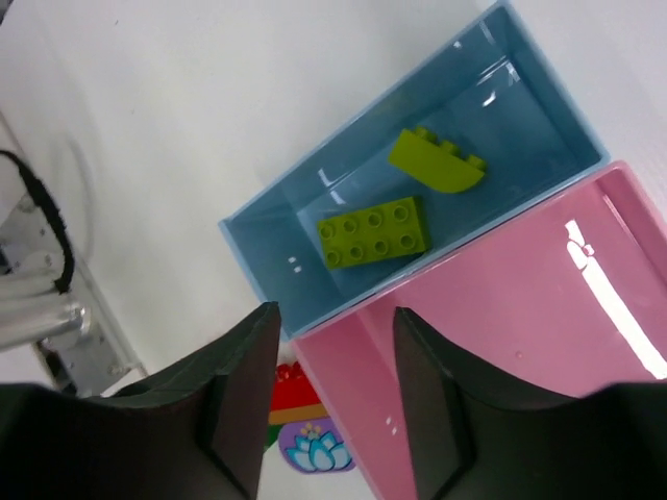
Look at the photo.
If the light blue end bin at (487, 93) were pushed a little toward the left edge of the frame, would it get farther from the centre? no
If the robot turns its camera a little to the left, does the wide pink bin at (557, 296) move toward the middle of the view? no
